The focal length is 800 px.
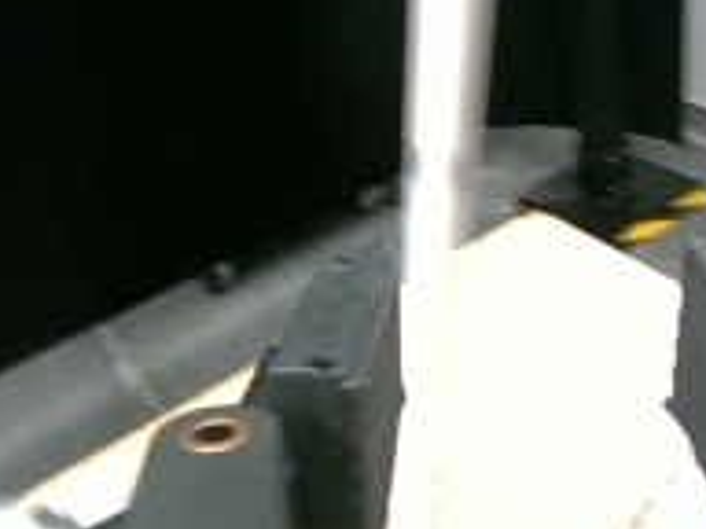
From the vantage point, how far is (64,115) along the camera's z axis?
138.2 cm

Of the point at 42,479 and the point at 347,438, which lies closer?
the point at 347,438

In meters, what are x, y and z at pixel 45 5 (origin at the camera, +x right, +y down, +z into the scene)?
(-0.458, -0.395, 1.281)

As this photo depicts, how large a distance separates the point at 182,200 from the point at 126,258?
0.491 ft

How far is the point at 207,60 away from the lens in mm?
1453

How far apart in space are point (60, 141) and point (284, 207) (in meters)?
0.460

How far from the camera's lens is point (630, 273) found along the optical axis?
1.965 ft

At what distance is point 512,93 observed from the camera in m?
1.756

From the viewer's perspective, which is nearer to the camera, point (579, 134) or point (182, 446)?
point (182, 446)

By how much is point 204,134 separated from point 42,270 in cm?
36.8

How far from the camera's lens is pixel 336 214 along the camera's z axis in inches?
71.99

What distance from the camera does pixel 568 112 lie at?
5.612 feet

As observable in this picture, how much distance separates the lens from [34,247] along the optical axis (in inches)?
57.80

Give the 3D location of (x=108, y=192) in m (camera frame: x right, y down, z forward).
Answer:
(-0.424, -0.128, 1.488)

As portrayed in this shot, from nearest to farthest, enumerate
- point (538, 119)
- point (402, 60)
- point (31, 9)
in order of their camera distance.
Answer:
1. point (31, 9)
2. point (402, 60)
3. point (538, 119)

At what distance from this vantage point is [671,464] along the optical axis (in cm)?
44.9

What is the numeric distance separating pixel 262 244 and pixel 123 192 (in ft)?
1.065
